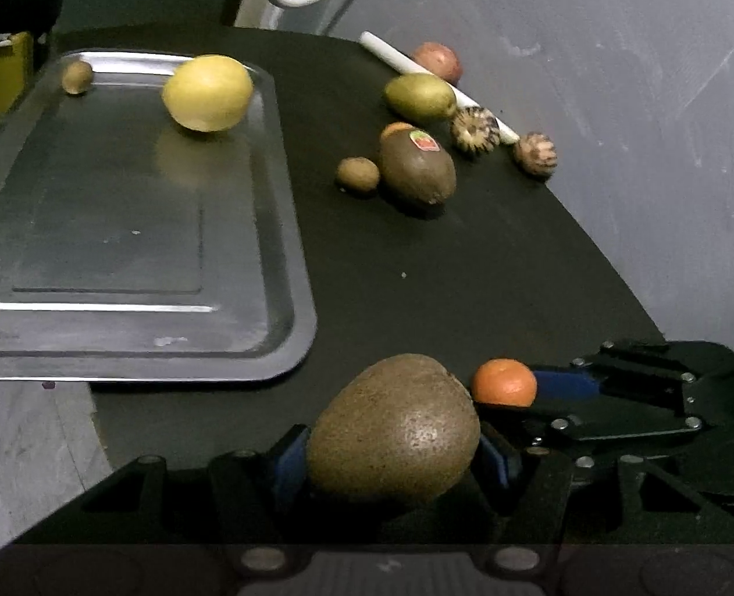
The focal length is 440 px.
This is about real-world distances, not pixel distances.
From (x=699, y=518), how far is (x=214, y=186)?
27.6 cm

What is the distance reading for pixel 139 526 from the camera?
0.061 metres

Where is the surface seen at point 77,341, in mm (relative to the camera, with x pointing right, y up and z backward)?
(-131, -17, -162)

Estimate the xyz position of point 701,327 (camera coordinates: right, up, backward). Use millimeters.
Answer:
(355, -24, -358)

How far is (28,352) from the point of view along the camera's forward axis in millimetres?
147

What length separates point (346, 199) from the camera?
0.972 feet

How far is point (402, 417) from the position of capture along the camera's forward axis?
126mm

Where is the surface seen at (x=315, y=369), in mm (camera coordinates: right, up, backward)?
(-25, -34, -206)

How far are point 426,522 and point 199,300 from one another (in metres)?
0.152

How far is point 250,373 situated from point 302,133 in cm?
22.2

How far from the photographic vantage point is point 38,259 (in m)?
0.174

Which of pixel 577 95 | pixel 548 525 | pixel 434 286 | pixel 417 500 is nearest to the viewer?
pixel 548 525

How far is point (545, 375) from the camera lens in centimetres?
21.7

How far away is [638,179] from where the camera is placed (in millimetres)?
385

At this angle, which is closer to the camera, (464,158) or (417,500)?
(417,500)

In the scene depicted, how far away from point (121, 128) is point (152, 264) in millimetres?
131

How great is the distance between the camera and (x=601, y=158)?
41.2cm

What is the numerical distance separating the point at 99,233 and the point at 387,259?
0.573 ft

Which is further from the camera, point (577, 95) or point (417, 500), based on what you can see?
point (577, 95)

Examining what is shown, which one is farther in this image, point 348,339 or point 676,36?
point 676,36

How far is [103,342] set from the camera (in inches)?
6.62

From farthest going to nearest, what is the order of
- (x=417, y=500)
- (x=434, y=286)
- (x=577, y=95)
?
(x=577, y=95) → (x=434, y=286) → (x=417, y=500)
